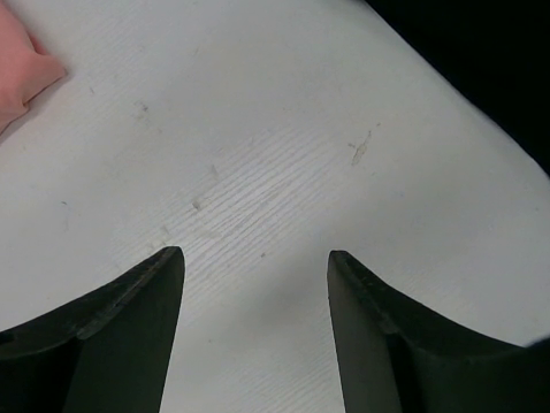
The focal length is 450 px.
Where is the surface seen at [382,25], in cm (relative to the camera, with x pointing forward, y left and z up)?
(34.5, -8.3, 13.9)

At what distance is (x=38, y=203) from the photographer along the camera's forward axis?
343 mm

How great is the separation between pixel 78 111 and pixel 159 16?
97 mm

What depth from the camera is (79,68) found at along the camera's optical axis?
0.347 metres

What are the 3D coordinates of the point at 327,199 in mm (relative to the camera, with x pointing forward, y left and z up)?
(338, -39, 5)

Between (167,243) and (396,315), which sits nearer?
(396,315)

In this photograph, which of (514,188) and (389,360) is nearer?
(389,360)

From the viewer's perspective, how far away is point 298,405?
0.330 meters

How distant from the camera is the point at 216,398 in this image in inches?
13.07

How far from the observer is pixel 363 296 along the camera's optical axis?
0.102 meters

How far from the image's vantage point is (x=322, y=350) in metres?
0.332

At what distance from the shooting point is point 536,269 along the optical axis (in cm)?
33.2

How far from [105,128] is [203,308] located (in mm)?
157

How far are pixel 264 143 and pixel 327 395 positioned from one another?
7.60 inches

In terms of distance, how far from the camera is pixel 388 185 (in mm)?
338

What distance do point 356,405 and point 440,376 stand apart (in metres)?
0.058

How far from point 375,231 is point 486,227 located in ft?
0.270

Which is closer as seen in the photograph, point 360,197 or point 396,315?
point 396,315

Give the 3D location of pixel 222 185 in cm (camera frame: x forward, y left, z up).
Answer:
(34.0, 4.0, 1.6)

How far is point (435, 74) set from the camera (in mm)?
342

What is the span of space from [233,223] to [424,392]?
0.920 feet
